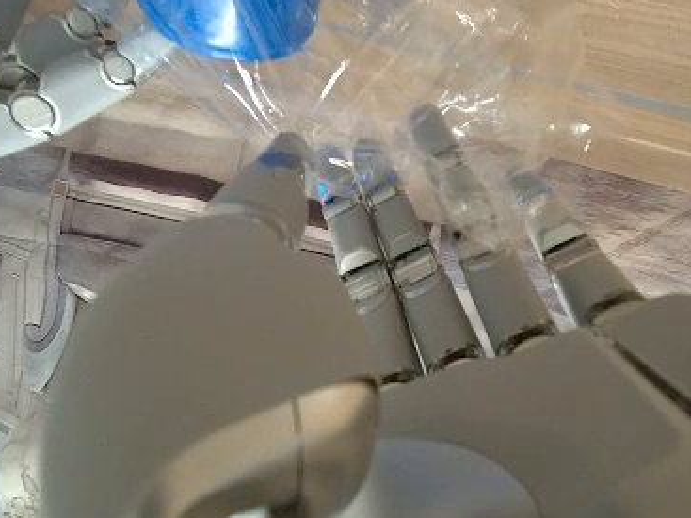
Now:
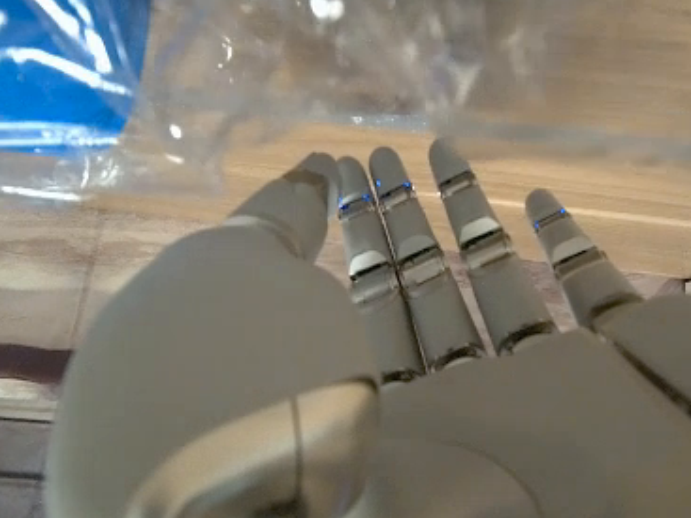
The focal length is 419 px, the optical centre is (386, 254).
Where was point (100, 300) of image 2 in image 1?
[255, 151]
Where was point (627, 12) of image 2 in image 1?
[656, 50]
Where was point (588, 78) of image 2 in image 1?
[635, 71]
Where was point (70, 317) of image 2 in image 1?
[234, 161]
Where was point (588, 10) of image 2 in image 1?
[634, 45]
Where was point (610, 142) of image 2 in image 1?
[651, 103]
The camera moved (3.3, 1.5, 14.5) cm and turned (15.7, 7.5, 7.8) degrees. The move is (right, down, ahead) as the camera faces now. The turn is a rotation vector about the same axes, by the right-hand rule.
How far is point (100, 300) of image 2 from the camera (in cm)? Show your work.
Match in image 1: (255, 151)
Lens distortion: small, but non-square pixels can throw off triangulation
Estimated depth ≈ 46.4 cm
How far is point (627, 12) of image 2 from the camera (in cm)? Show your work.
Match in image 1: (656, 50)
Lens distortion: small, but non-square pixels can throw off triangulation
Estimated depth ≈ 12.8 cm
